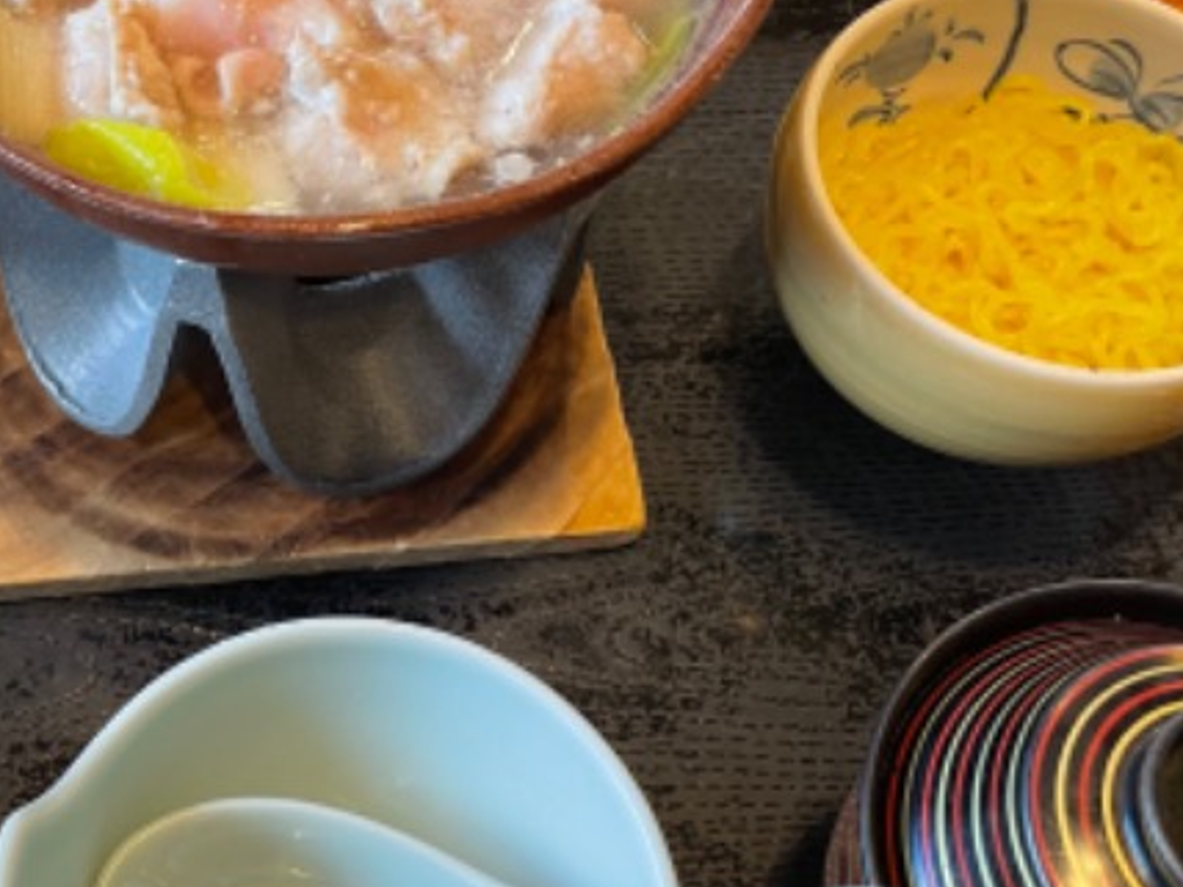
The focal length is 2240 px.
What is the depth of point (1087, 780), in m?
0.35
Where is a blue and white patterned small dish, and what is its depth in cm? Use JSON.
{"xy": [1109, 81], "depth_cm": 46.6}
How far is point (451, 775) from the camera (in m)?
0.41
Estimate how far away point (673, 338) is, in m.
0.48
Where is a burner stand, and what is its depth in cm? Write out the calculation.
Location: (280, 338)
Edge pixels: (9, 305), (518, 366)
Size in the image = sqrt((518 - 9)**2 + (366 - 305)**2) = 513 px
Actual size ~ 10.1 cm
Distance = focal length * actual size / size in the image = 2240 * 10.1 / 513 = 44.1 cm
